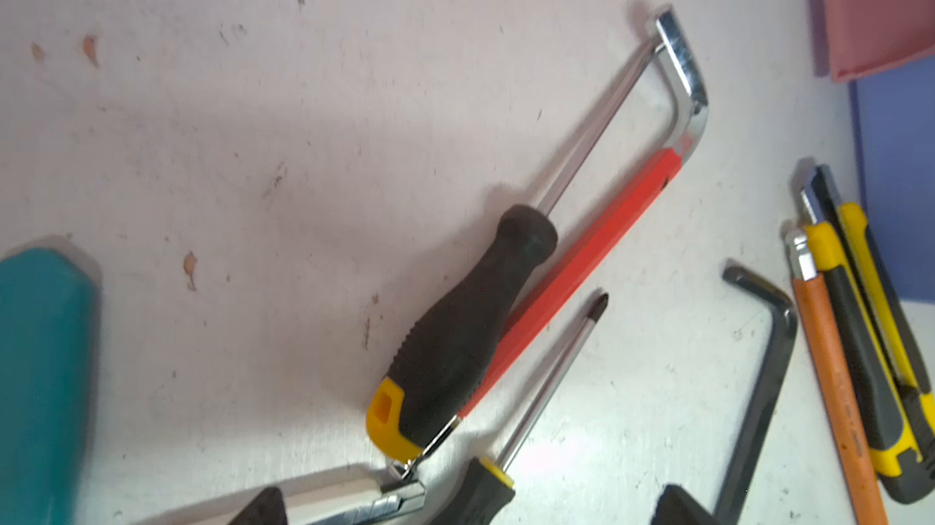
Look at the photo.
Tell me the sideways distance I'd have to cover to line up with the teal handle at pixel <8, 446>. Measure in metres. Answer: 0.118 left
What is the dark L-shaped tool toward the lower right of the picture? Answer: A hex key
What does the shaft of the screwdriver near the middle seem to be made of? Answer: Shiny metal
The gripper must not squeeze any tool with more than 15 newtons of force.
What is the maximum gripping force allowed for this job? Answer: The maximum gripping force is 15 newtons.
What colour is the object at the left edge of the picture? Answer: It is teal.
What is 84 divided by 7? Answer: 12
